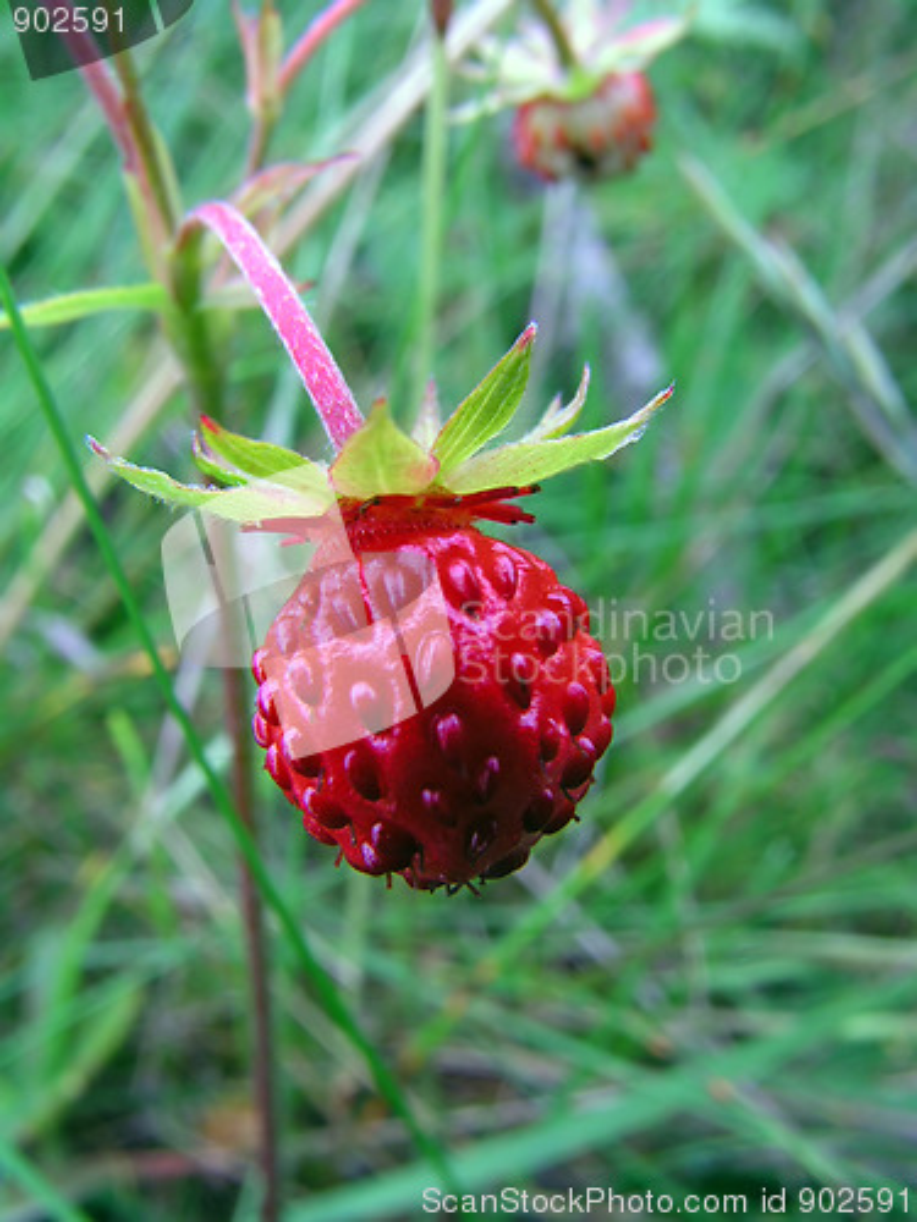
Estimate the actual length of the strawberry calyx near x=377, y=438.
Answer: 16 mm
